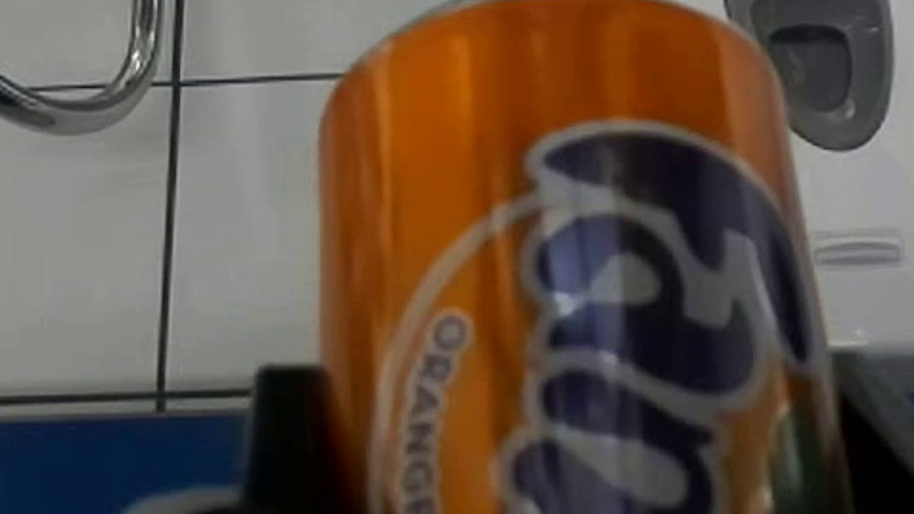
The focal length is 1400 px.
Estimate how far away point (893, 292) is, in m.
0.628
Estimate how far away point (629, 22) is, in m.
0.148
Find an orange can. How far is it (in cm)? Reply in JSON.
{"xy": [573, 332], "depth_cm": 13.2}
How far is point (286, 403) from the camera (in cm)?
15.4
